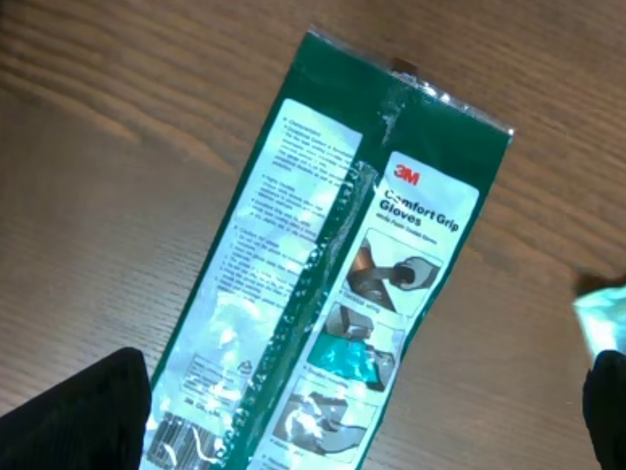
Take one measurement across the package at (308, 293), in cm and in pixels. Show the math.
Actual size ~ 12.8 cm
Opposite edges: (212, 249), (408, 340)
Size in pixels = sqrt((408 - 212)**2 + (340 - 249)**2) = 216 px
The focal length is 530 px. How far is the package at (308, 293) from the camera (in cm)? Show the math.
Depth = focal length * actual size / size in pixels = 530 * 12.8 / 216 = 31.4 cm
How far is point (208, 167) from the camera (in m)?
0.314
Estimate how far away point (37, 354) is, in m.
0.312
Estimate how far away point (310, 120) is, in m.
0.311
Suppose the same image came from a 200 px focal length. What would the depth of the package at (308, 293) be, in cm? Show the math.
Depth = focal length * actual size / size in pixels = 200 * 12.8 / 216 = 11.9 cm
